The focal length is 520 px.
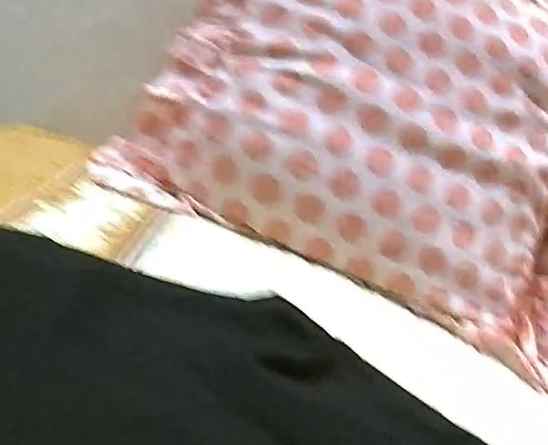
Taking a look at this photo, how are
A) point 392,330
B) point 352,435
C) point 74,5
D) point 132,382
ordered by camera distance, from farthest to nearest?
1. point 74,5
2. point 392,330
3. point 352,435
4. point 132,382

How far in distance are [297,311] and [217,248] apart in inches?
5.74

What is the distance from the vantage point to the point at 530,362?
49.3cm

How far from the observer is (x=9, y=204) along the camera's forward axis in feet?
1.23

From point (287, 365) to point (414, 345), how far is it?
0.20 meters

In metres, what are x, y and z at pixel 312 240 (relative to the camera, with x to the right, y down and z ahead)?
(0.038, 0.017, 0.509)

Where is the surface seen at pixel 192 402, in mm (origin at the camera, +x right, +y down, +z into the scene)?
(-37, 83, 226)

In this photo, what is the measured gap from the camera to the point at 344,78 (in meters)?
0.50

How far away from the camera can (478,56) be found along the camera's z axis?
514 millimetres

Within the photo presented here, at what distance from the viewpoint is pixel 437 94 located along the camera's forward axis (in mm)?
510

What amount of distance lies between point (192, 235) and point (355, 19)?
0.28 metres

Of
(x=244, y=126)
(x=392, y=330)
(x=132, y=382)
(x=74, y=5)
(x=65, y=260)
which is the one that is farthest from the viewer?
(x=74, y=5)

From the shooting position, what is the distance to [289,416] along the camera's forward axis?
241mm

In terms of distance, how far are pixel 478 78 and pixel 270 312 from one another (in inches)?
14.51

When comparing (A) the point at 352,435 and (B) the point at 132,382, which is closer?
(B) the point at 132,382

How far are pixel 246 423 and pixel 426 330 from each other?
0.30 meters

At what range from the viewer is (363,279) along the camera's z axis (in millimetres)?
514

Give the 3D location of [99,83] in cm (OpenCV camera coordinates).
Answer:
(-21.7, -18.9, 62.9)

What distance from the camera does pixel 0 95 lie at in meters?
0.64

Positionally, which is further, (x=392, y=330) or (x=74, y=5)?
(x=74, y=5)

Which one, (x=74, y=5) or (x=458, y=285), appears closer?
(x=458, y=285)

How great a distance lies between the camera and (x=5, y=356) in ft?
0.62

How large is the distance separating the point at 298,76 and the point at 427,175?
0.16m
